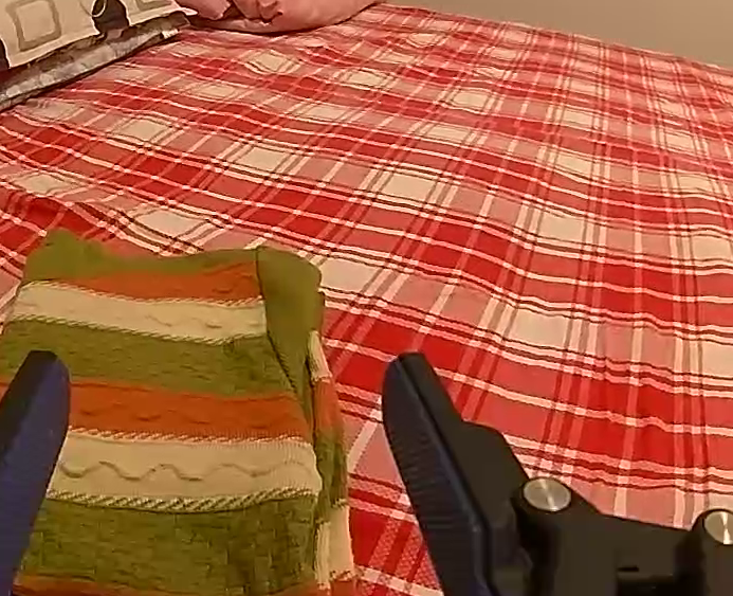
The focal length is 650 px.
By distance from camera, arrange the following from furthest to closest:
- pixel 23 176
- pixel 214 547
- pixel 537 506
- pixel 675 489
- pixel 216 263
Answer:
1. pixel 23 176
2. pixel 216 263
3. pixel 675 489
4. pixel 214 547
5. pixel 537 506

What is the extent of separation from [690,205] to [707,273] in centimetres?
14.6

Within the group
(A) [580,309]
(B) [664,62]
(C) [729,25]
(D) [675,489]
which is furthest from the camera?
(C) [729,25]

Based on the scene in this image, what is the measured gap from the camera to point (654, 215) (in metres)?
0.645

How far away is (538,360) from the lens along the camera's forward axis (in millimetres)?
449

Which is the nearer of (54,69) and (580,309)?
(580,309)

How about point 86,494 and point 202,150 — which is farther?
point 202,150

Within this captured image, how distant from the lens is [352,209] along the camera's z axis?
603mm

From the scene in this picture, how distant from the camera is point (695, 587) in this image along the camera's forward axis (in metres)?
0.075

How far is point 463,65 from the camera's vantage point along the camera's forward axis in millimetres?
1056

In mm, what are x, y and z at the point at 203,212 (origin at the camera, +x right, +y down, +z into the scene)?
(-148, -78, 578)

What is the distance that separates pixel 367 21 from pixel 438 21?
175mm

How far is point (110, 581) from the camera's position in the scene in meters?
0.243

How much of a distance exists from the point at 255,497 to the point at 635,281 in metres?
0.403

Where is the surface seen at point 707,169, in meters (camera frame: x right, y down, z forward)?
(0.452, -0.143, 0.755)

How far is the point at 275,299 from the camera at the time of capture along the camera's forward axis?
1.296 feet

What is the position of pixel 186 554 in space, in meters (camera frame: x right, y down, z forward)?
(-0.072, 0.113, 0.260)

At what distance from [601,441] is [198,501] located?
0.248 m

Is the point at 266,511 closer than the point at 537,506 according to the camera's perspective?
No

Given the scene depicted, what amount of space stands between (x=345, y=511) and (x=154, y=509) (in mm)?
87

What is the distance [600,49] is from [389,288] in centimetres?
106.7

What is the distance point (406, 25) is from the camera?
4.136ft

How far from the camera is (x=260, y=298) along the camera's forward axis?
399 millimetres
